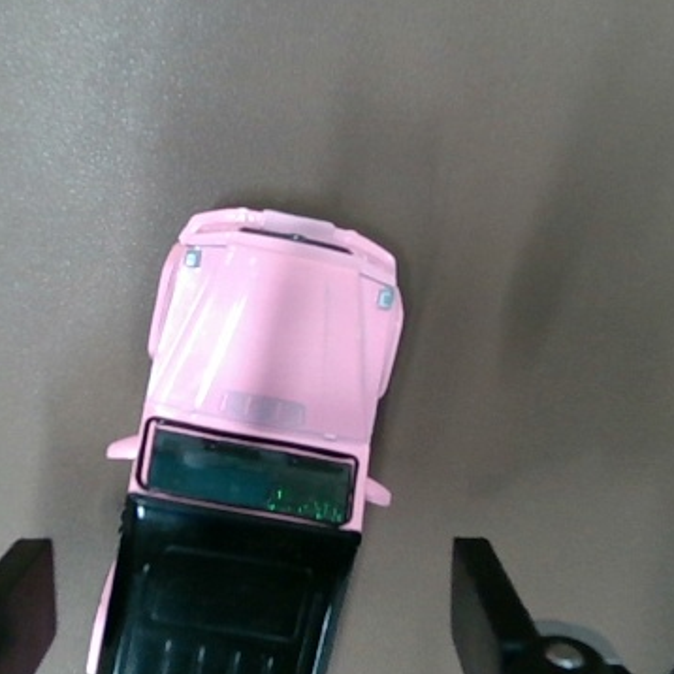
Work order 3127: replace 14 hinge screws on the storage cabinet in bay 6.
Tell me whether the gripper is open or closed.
The gripper is open.
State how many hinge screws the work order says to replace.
The work order says to replace 14 hinge screws.
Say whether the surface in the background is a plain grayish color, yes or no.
Yes, the background surface is a plain grayish color.
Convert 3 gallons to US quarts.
12 quarts
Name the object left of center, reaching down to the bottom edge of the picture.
A toy car
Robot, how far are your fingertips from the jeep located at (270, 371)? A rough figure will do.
0.05 metres
